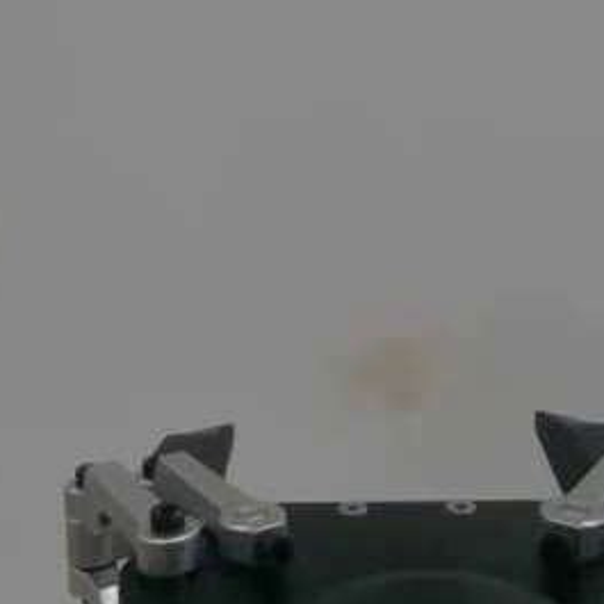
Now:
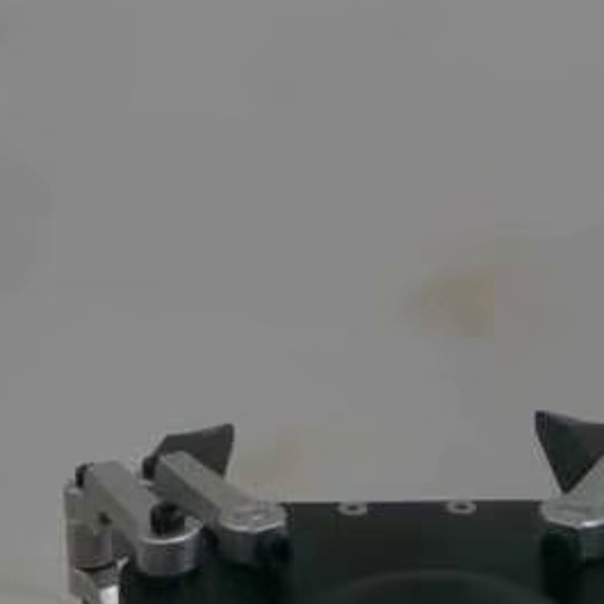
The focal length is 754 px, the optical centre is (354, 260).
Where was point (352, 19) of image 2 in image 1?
[278, 88]
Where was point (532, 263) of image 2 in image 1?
[461, 334]
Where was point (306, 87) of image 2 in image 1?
[232, 157]
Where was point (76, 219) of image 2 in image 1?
out of view
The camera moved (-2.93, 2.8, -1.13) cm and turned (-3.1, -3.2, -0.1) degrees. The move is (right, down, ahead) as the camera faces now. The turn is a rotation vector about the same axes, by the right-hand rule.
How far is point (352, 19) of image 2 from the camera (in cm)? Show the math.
In image 1: (278, 88)
Lens distortion: small
Without the rotation = (278, 88) rotated by (3.1, 3.2, 0.1) degrees = (320, 45)
Parallax in x = 320 - 352 = -32 px
Pixels from centre = 320 - 354 = -34 px
Depth = (focal length * move right - pixels from centre * move ahead) / parallax = (754 * (-2.93) - (-34) * (-1.13)) / (-32) = (-2209.22 - 38.42) / (-32) = -2247.64 / (-32) = 70.2 cm
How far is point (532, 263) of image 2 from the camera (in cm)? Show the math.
In image 1: (461, 334)
Lens distortion: small
Without the rotation = (461, 334) rotated by (3.1, 3.2, 0.1) degrees = (504, 294)
Parallax in y = 294 - 263 = 31 px
Pixels from centre = 294 - 260 = 34 px
Depth = (focal length * move down - pixels from centre * move ahead) / parallax = (754 * 2.8 - 34 * (-1.13)) / 31 = (2111.2 - (-38.42)) / 31 = 2149.62 / 31 = 69.3 cm
